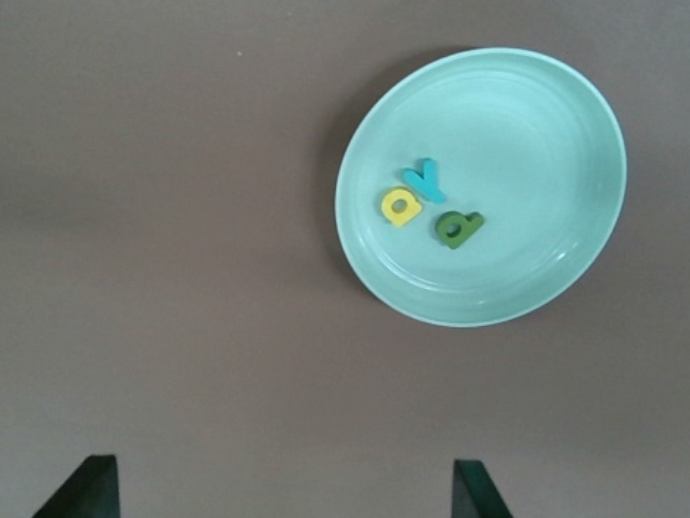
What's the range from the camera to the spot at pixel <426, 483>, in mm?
533 mm
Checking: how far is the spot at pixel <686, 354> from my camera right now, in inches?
19.2 in
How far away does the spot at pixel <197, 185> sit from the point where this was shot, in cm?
39.6 cm
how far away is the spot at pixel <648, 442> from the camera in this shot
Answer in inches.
20.8 in
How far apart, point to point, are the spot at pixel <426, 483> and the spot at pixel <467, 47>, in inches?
15.1 in
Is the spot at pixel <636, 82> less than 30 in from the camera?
yes
